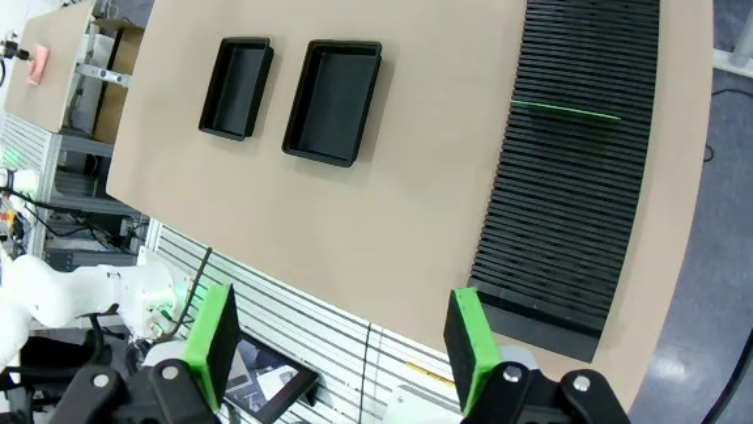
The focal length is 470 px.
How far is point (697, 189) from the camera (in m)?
0.42
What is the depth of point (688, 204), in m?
0.42
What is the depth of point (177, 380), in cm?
9.1
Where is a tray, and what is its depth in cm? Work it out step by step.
Location: (243, 63)
Endpoints: (223, 137), (249, 38)
Size in pixels = √((249 − 223)² + (137 − 38)²) = 102 px
Physical size ≈ 19.1 cm
Depth = focal length × physical size / size in pixels = 470 × 19.1 / 102 = 88.0 cm
